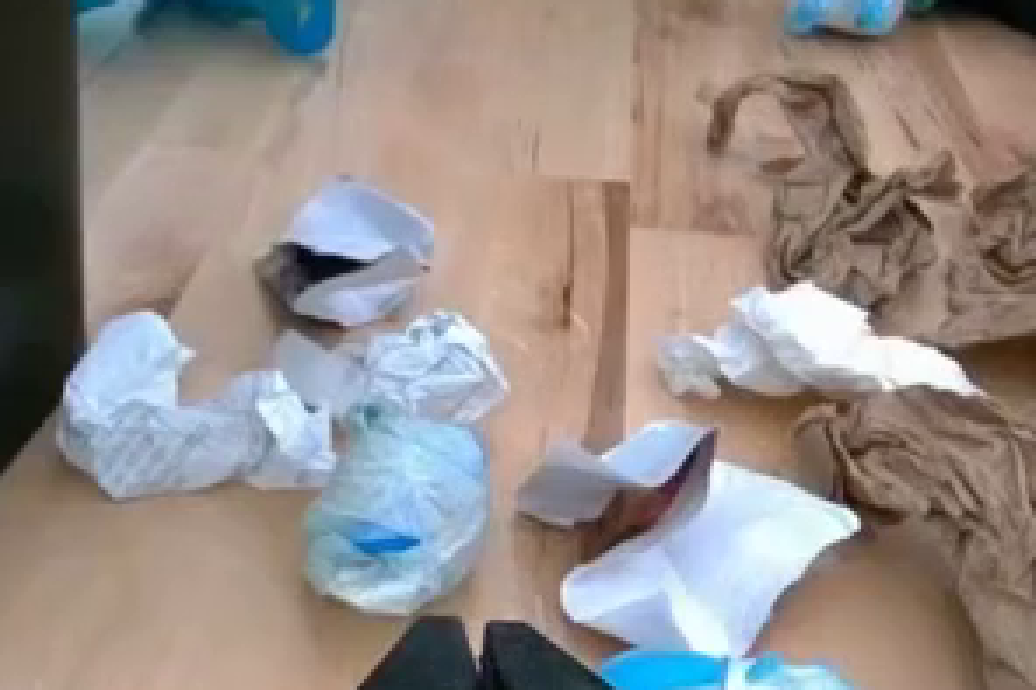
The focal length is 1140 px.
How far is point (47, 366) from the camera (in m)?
0.291
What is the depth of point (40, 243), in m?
0.271
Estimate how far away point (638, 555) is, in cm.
24.7
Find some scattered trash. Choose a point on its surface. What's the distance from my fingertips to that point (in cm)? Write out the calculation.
Where the fingertips would meet: pixel (493, 680), depth ≈ 11.0 cm
Scattered trash: pixel (715, 534), depth ≈ 25.1 cm
Forward = object depth − fingertip depth = 25.1 − 11.0 = 14.1 cm
Right of the fingertips ≈ 6.2 cm
Down from the fingertips ≈ -0.8 cm
Straight-line distance = √(forward² + right² + down²) = √(14.1² + 6.2² + (-0.8)²) = 15.4 cm
